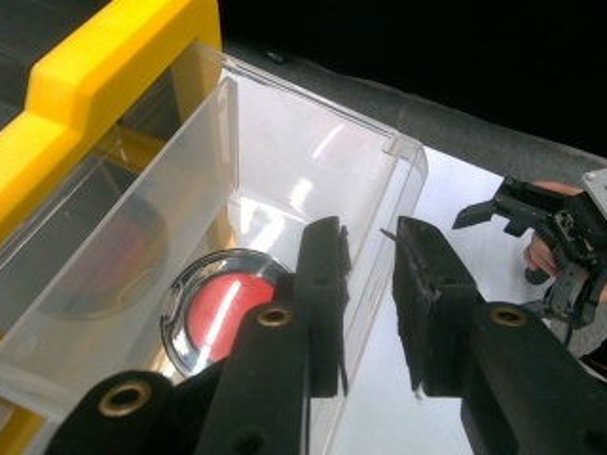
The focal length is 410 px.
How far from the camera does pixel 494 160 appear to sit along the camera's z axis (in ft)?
5.057

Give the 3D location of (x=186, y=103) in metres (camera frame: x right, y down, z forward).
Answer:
(-0.050, -0.053, 0.179)

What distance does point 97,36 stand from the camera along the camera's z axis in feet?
0.383

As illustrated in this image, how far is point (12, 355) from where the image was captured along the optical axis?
0.282 feet

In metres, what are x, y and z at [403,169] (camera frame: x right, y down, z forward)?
(0.035, -0.020, 0.141)

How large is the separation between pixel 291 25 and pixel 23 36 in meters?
1.548

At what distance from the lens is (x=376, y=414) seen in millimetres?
371

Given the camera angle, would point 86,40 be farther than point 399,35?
No

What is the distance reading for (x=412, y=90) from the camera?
62.54 inches

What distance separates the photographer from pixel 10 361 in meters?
0.086

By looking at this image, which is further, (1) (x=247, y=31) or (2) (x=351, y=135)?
(1) (x=247, y=31)

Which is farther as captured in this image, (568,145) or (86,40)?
(568,145)

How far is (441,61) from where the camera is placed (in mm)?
1431

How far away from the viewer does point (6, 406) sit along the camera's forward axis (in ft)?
0.487

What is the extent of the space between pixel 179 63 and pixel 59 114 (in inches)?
2.43

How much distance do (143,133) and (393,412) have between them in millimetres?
317

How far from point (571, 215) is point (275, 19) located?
4.651ft

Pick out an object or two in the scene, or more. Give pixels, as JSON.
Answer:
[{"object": "red disc", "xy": [219, 308]}]
